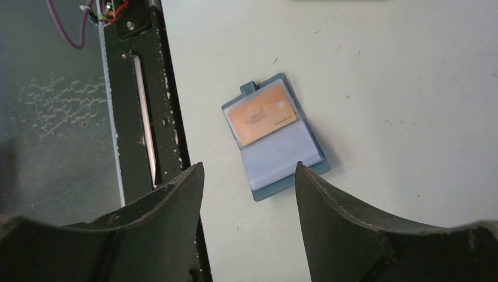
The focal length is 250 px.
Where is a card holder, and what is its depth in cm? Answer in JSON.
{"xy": [266, 120], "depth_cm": 35.4}
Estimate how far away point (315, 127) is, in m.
0.344
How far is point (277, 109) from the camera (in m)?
0.350
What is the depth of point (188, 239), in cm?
11.3
